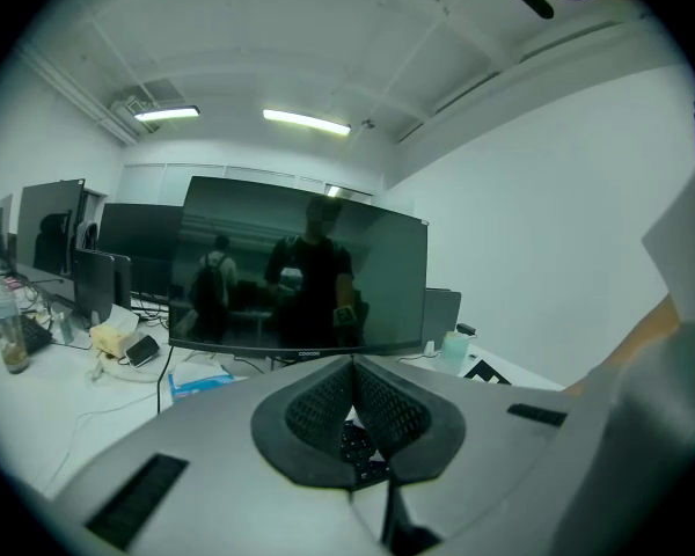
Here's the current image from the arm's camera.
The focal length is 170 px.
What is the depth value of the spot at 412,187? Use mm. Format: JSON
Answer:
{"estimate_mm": 2628}
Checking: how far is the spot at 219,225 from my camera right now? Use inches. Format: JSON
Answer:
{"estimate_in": 12.3}
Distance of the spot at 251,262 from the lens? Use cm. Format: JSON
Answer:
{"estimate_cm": 33.5}
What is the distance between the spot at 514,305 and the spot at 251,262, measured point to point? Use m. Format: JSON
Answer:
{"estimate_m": 1.803}
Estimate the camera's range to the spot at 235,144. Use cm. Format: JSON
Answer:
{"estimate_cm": 239.0}
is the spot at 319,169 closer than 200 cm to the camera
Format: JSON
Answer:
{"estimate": false}
